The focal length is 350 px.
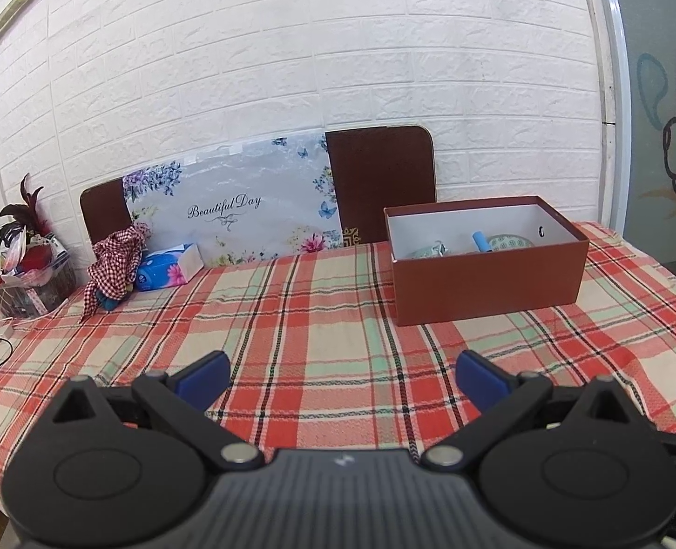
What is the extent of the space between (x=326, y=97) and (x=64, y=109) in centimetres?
67.1

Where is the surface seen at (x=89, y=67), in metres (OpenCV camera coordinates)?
(-0.600, -0.495, 0.560)

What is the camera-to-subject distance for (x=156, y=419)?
73 millimetres

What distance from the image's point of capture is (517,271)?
411 millimetres

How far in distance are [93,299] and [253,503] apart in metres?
0.756

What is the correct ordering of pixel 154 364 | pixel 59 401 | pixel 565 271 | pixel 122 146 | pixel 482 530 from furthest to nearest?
pixel 122 146 > pixel 154 364 > pixel 565 271 > pixel 59 401 > pixel 482 530

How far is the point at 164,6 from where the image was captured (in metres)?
0.519

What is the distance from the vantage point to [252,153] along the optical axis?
2.156ft

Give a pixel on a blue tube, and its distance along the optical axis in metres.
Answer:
(481,241), 0.507 metres

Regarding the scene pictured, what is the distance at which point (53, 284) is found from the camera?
0.670 meters

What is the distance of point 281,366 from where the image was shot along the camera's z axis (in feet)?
1.389

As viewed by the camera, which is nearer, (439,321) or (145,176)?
(439,321)

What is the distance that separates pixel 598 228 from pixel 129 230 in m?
1.037

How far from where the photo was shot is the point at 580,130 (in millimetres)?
637

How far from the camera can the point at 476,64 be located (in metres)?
0.592

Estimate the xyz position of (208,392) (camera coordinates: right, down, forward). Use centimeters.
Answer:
(-4.7, 4.3, 11.5)

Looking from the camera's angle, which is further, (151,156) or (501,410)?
(151,156)

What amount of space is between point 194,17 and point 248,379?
712 millimetres
